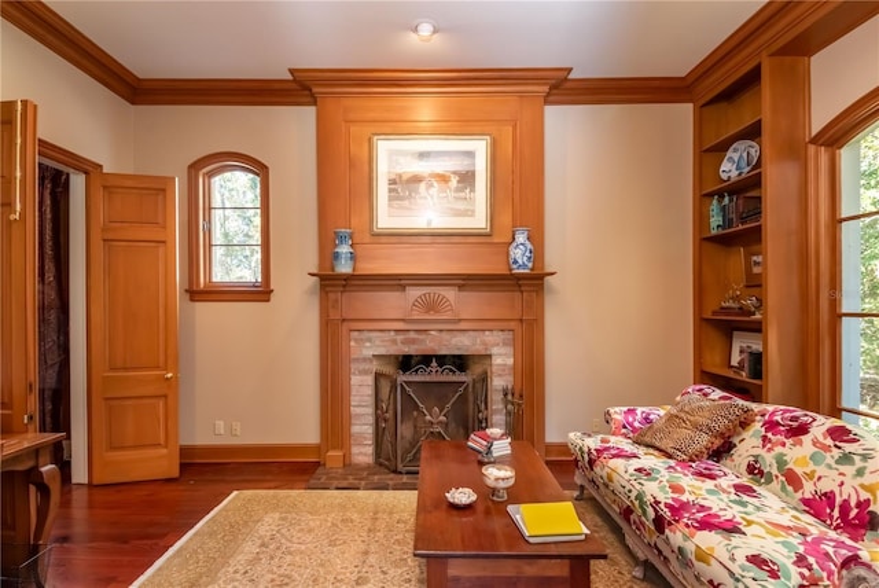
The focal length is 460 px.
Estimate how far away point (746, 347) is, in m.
3.566
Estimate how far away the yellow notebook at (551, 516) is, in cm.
179.6
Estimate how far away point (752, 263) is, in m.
3.568
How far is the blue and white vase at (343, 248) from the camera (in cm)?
364.3
